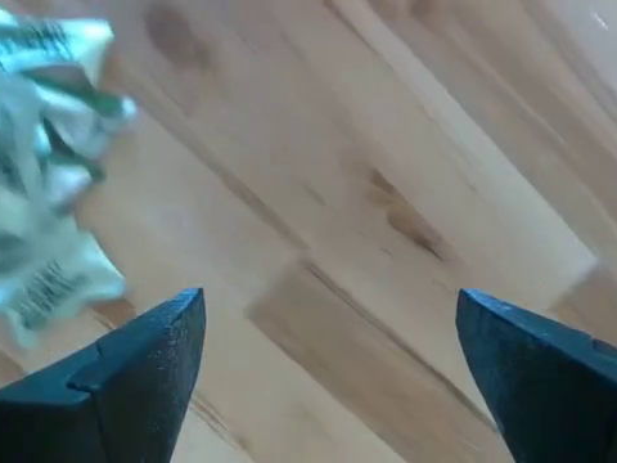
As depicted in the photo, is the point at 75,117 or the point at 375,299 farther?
the point at 375,299

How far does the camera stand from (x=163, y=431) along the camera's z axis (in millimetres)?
81

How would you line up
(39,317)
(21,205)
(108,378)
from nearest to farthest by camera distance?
(108,378)
(21,205)
(39,317)

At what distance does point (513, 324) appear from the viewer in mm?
84

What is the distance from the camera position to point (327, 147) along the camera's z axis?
7.07 inches

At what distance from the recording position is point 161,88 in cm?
17.1

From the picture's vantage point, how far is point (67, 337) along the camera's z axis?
0.605 ft

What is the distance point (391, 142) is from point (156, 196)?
0.103m

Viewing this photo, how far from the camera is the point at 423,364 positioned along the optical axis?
0.648ft

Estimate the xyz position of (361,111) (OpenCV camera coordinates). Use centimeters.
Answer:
(2.2, -5.1, 17.8)

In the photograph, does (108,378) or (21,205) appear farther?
(21,205)

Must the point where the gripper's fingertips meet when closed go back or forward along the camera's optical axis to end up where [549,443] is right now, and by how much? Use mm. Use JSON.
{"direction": "back", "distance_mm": 34}

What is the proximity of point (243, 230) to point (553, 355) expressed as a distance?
0.132 metres

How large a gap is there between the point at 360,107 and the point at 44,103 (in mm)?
124

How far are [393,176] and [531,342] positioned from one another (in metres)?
0.113

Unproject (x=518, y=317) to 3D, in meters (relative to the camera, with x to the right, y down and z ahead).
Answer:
(0.044, 0.018, 0.088)

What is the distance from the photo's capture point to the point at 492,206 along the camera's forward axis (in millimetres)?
188

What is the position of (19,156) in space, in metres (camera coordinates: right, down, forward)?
(-0.103, -0.027, 0.146)

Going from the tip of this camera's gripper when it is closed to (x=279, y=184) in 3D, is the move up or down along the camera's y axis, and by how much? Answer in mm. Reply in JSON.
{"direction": "up", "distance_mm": 39}

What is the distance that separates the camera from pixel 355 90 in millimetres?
177

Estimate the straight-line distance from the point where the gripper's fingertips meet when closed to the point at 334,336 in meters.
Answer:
0.088

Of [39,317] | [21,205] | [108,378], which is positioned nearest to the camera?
[108,378]

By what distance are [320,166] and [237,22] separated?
0.068 m

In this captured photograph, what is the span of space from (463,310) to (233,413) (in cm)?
13.4

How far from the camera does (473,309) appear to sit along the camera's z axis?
0.324ft

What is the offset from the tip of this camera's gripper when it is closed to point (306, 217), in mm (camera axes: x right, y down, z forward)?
(-8, -25, 74)

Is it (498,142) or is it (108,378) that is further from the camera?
(498,142)
